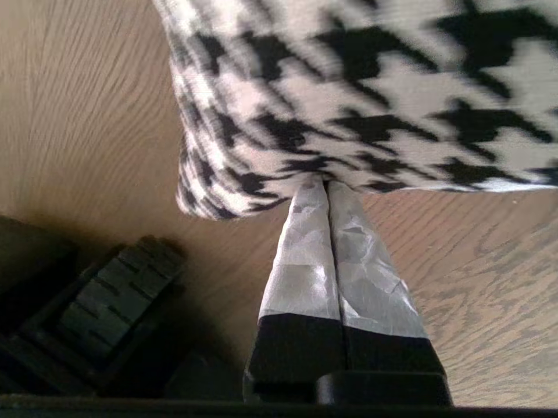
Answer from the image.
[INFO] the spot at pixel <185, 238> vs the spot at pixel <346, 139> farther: The spot at pixel <185, 238>
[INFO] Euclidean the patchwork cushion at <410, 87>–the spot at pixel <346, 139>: 2cm
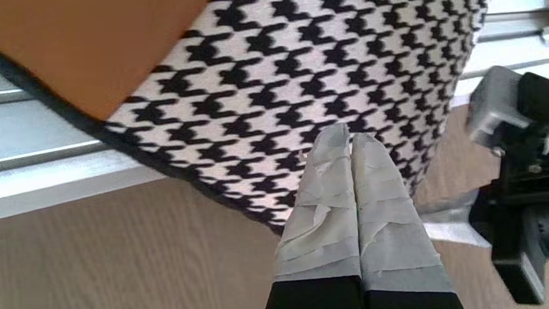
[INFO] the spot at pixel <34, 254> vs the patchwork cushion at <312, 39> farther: The spot at pixel <34, 254>
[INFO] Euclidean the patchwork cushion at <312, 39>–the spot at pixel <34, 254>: 28cm
